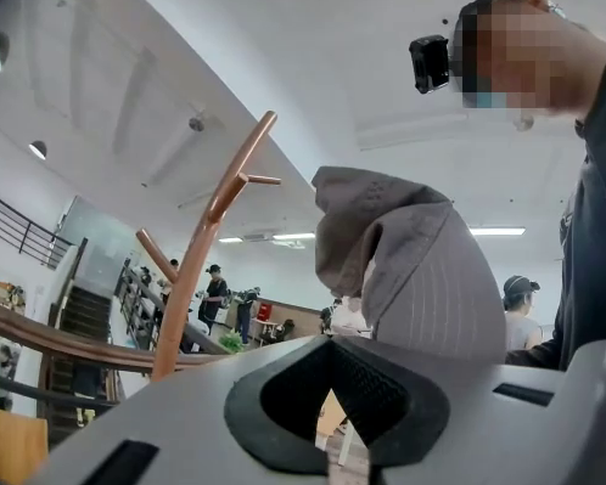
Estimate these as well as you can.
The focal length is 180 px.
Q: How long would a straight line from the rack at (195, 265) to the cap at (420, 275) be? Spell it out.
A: twenty-eight centimetres
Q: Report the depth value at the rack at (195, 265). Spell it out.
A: twenty-five centimetres
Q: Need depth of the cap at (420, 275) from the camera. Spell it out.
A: ten centimetres
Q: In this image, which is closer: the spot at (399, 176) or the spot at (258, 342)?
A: the spot at (399, 176)
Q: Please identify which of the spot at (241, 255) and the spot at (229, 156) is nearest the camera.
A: the spot at (229, 156)
